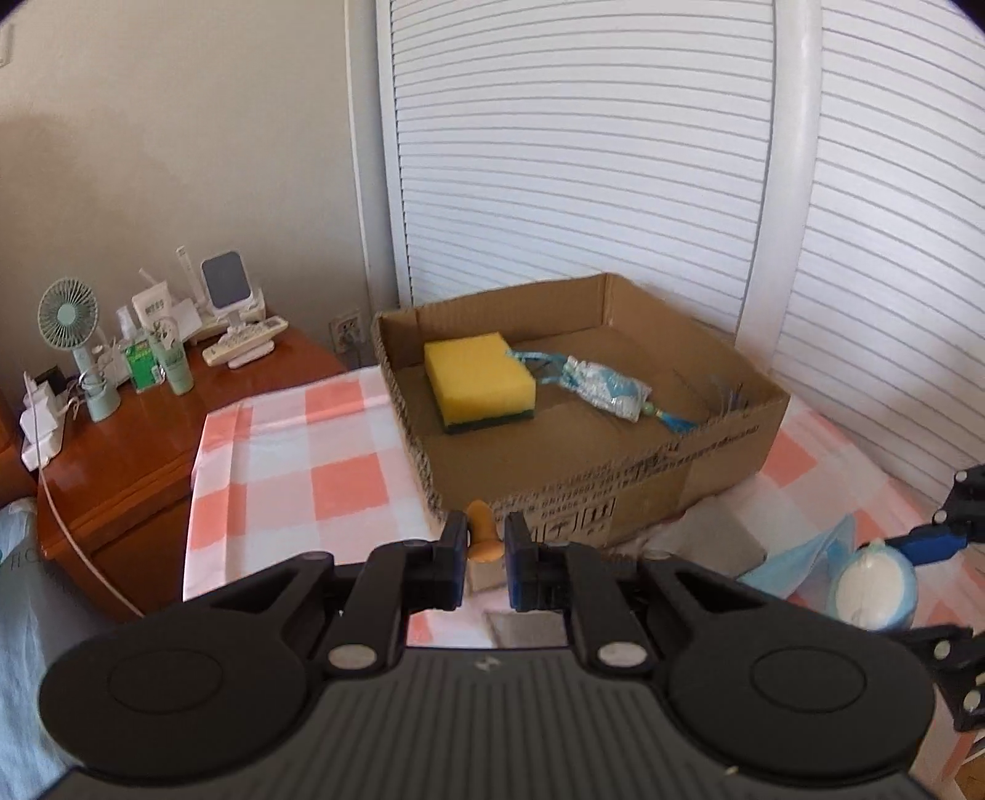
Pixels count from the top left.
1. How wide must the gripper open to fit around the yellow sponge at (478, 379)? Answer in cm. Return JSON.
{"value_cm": 7.5}
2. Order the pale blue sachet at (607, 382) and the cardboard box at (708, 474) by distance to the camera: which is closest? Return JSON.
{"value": "cardboard box"}
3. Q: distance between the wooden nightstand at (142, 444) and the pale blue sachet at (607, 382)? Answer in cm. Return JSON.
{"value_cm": 53.1}
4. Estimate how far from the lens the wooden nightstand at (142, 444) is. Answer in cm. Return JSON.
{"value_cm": 45.0}
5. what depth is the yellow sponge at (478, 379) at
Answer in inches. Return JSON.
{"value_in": 13.4}
